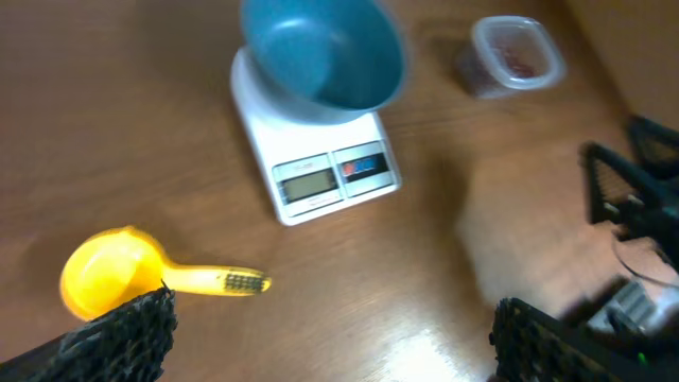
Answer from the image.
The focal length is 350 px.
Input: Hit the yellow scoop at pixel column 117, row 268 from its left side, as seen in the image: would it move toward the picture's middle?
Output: yes
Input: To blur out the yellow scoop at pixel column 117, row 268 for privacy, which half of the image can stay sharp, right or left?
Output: right
